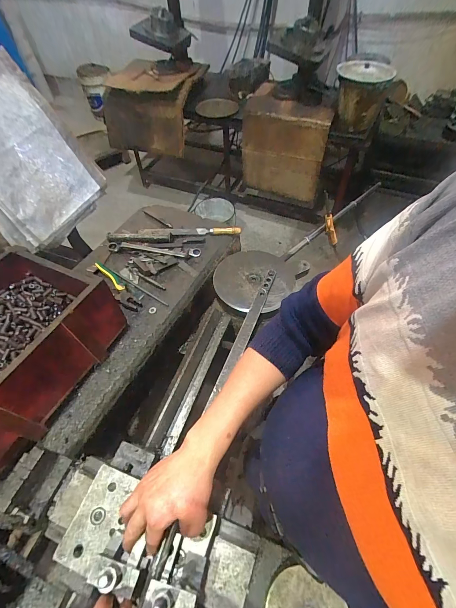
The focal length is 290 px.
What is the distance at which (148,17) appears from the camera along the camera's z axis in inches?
57.75

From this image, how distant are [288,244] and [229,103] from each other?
914 mm

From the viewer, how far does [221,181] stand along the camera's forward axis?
2.365 meters

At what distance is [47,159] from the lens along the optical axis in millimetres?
654

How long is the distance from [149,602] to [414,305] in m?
0.402

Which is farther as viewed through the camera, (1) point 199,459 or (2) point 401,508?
(1) point 199,459

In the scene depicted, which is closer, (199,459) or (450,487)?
(450,487)

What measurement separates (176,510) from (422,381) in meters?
0.286

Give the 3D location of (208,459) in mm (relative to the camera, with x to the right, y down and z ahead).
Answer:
(-23, 184, 346)

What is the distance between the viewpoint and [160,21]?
1.469 metres

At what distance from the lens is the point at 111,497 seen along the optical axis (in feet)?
1.315

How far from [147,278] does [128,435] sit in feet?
1.205

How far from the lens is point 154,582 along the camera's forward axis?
12.76 inches

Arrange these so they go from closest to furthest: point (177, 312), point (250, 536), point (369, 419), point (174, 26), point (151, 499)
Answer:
1. point (369, 419)
2. point (151, 499)
3. point (250, 536)
4. point (177, 312)
5. point (174, 26)

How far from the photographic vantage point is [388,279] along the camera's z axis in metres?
0.259

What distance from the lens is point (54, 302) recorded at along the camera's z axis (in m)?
0.597

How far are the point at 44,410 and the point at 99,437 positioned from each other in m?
0.135

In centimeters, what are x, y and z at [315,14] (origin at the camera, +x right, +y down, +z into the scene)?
(41.9, -138.3, 139.9)

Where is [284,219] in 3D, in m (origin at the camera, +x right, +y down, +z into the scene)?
(0.422, -0.629, 2.186)

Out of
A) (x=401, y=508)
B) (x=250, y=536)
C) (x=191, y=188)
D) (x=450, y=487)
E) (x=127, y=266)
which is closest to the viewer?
(x=450, y=487)

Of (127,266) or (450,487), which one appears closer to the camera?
(450,487)

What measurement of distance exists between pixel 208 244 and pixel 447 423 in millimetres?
697

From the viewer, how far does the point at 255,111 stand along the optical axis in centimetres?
150.6
